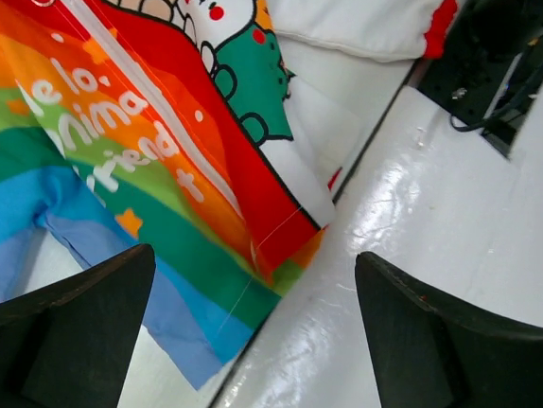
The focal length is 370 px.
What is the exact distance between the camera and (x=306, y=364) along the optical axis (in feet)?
0.99

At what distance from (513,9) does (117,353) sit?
0.39 m

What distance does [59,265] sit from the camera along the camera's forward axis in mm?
280

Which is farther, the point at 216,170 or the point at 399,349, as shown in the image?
the point at 216,170

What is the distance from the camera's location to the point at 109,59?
29.4cm

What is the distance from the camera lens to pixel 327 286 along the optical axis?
31.4 cm

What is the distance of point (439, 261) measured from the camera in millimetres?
337

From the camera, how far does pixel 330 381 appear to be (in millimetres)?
304

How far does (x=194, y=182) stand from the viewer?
0.29 metres

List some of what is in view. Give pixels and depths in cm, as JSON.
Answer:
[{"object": "rainbow hem", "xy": [225, 330], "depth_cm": 27.4}]

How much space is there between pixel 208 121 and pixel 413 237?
206 millimetres

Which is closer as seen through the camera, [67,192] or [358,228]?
[67,192]

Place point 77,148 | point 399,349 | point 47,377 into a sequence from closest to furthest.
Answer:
point 47,377 → point 399,349 → point 77,148

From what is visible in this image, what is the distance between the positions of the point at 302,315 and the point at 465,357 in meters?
0.25

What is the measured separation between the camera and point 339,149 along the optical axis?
33.7 centimetres

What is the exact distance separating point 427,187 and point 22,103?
33.8 centimetres

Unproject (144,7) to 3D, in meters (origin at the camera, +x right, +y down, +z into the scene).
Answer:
(-0.097, -0.149, 0.283)

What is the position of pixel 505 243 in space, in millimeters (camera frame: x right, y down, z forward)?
(224, 38, 354)
